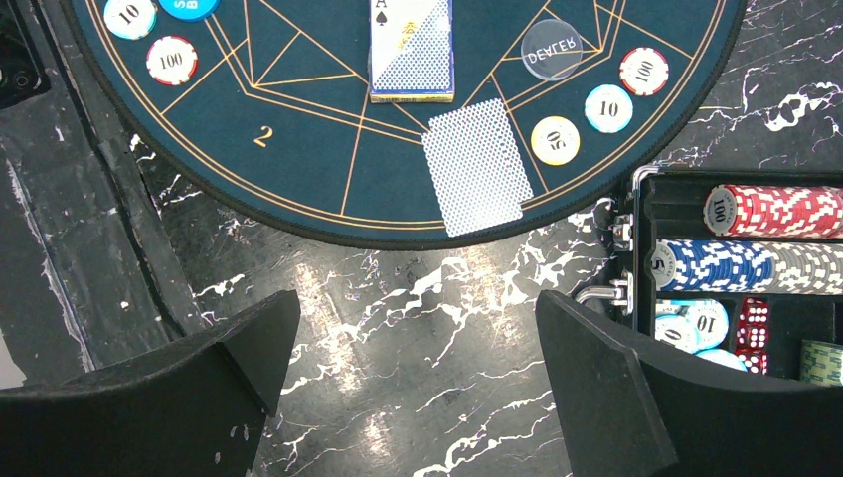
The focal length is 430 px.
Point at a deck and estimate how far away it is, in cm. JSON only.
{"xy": [411, 50], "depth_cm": 33.2}
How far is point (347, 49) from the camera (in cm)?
35.2
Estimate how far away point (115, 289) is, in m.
0.350
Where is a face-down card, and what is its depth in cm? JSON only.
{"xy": [472, 167], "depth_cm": 35.1}
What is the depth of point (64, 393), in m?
0.060
